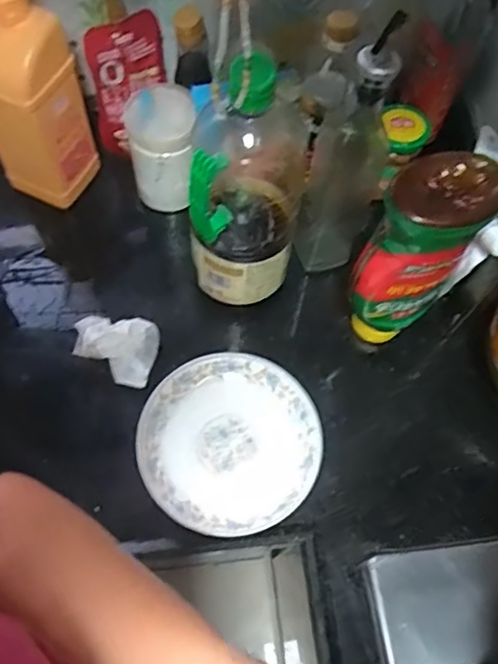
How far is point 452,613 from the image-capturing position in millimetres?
520

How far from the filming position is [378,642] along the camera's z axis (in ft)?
1.69

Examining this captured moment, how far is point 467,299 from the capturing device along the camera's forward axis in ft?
2.06

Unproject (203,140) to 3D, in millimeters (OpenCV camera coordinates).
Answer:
(-38, -160, 481)

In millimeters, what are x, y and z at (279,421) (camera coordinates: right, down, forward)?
(30, 91, 593)

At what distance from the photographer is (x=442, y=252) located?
478 millimetres

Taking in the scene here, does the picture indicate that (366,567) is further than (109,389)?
No

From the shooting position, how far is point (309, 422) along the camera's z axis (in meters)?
0.58

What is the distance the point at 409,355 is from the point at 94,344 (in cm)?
34.1

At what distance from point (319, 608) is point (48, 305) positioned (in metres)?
0.81

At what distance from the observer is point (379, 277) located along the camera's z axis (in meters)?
0.53

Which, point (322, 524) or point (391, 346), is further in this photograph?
point (391, 346)

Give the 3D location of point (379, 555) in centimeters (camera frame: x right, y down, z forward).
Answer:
(12.2, 20.9, 55.0)

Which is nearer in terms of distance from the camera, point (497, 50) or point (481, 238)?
point (481, 238)

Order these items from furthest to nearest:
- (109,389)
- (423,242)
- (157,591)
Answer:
(109,389) > (423,242) > (157,591)

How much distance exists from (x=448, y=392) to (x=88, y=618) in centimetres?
43.8

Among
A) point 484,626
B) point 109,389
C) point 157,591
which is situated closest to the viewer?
point 157,591

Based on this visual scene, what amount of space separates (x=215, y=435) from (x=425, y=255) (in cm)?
26.7

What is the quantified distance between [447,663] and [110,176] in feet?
2.18

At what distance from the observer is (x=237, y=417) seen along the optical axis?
59.8 centimetres

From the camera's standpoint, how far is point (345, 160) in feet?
1.78

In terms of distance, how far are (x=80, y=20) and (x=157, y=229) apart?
24.6 centimetres

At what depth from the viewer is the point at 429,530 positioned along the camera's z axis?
1.871 ft
